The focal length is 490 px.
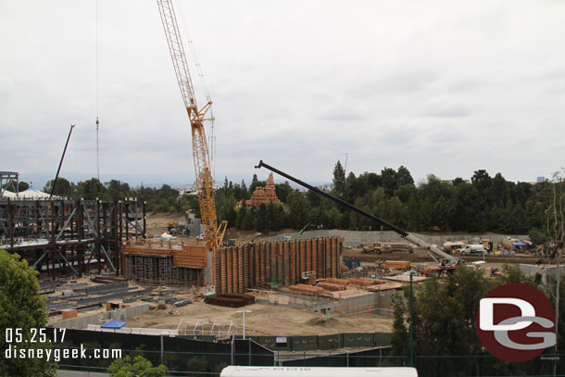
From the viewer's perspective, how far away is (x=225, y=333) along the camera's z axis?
30.1 meters

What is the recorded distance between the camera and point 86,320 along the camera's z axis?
32.0 metres

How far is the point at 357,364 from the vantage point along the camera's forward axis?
2219 centimetres

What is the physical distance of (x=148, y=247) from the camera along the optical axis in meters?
53.6

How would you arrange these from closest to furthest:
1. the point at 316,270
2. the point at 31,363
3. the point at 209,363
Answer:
the point at 31,363 → the point at 209,363 → the point at 316,270

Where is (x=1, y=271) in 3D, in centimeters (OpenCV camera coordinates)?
(-1056, 313, 1830)

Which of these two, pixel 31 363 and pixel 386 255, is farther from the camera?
pixel 386 255

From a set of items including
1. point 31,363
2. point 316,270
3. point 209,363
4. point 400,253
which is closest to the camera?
point 31,363

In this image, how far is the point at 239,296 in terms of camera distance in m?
41.5

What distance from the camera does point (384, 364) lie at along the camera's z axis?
69.3ft

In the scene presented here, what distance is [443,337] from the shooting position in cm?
2091

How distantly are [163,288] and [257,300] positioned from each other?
11740 millimetres

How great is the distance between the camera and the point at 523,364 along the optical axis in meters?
19.6

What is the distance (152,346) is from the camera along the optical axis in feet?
77.4

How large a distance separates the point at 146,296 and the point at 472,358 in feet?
102

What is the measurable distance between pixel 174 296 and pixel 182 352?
2206 cm

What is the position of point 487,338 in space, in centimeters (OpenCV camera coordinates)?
(745, 545, 1769)

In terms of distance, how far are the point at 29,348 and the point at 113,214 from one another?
45745 millimetres

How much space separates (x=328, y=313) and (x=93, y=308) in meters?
18.5

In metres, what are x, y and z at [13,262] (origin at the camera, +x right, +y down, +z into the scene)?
(-10.29, 2.83, 18.62)

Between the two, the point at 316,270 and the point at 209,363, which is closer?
the point at 209,363

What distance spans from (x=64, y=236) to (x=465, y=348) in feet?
175

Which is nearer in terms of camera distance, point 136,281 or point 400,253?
point 136,281
